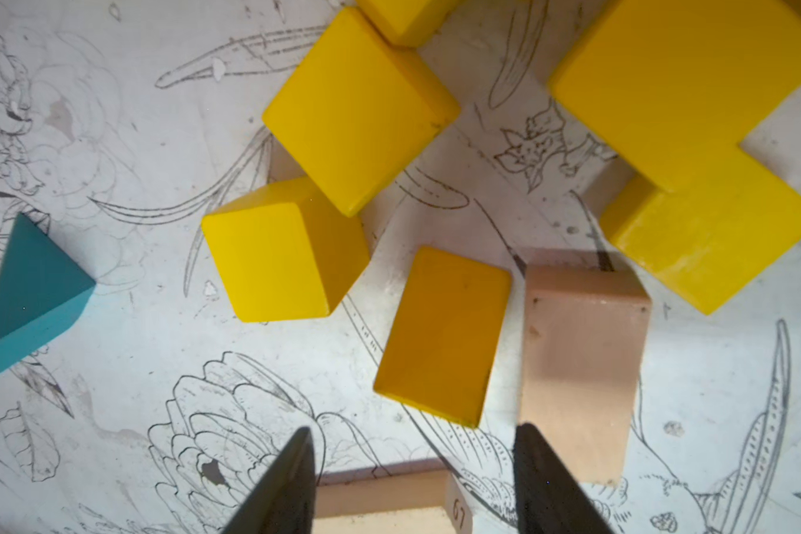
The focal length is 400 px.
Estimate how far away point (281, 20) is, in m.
0.111
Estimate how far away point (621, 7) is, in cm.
6.6
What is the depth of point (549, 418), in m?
0.114
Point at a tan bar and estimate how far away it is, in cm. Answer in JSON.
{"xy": [384, 515], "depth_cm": 14.6}
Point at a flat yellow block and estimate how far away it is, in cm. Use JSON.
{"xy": [443, 334], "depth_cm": 11.2}
